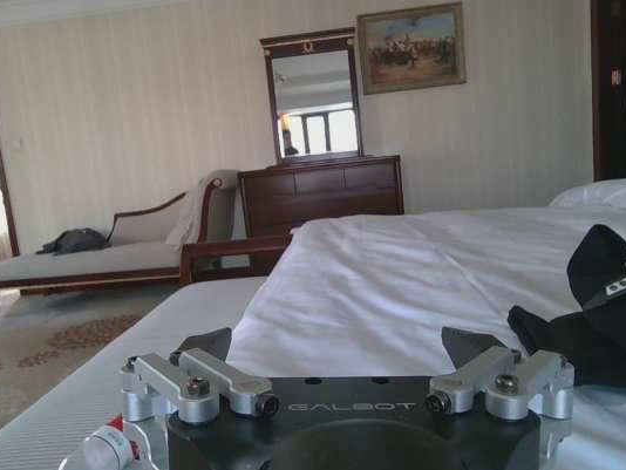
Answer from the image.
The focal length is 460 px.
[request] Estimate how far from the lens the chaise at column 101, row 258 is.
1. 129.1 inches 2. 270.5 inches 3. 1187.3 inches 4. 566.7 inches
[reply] 1
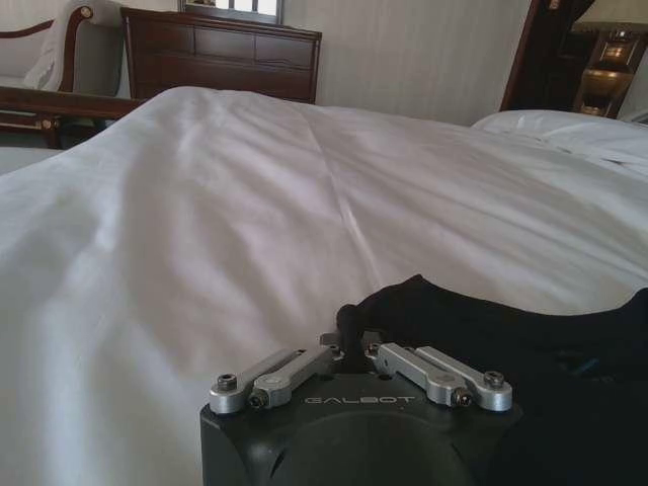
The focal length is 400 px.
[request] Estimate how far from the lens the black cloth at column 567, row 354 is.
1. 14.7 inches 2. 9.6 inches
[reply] 2
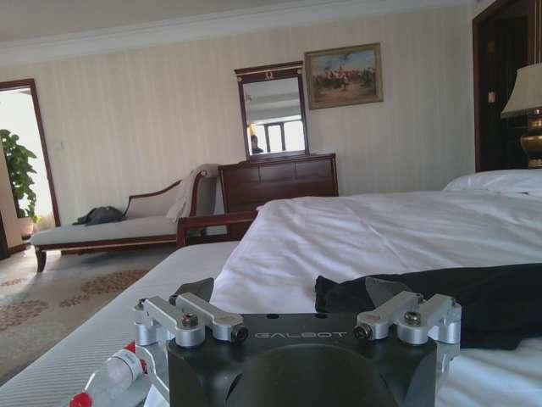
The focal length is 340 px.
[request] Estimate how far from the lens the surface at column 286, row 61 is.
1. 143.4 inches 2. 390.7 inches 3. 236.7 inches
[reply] 1
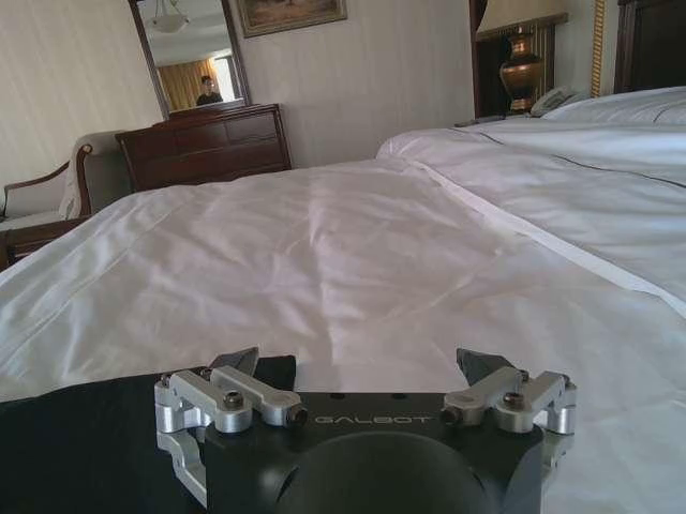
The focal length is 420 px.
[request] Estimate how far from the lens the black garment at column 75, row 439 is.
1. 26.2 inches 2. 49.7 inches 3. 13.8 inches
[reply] 3
